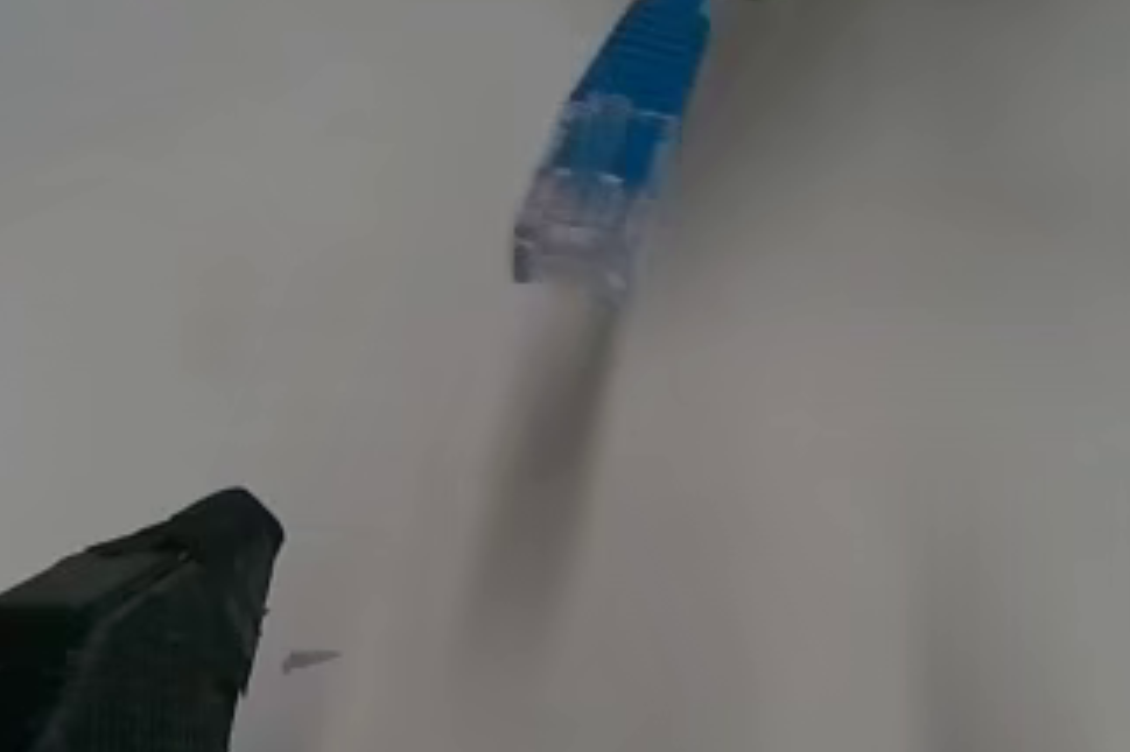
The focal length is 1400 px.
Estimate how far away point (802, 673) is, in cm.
16.4
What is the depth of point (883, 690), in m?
0.16
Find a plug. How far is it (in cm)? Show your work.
Position in the image: (582, 201)
Edges: (593, 60), (688, 95)
Span in the image = √((688 - 593)² + (95 - 60)²) = 101 px
True span ≈ 1.1 cm
Distance from the camera = focal length × true span / span in the image = 1400 × 1.1 / 101 = 15.2 cm
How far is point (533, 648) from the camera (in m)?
0.17
